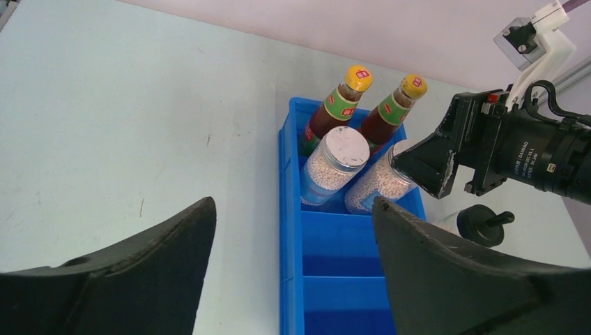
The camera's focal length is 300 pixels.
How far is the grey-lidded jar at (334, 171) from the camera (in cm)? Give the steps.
Physical size ≈ 5.7 cm
Edges: (313, 150), (346, 183)
Apparent size = √((346 - 313)² + (183 - 150)²) = 47 px
Distance = focal length × physical size / apparent size = 300 × 5.7 / 47 = 36.4 cm
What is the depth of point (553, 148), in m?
0.233
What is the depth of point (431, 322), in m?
0.089
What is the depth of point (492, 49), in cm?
66.9
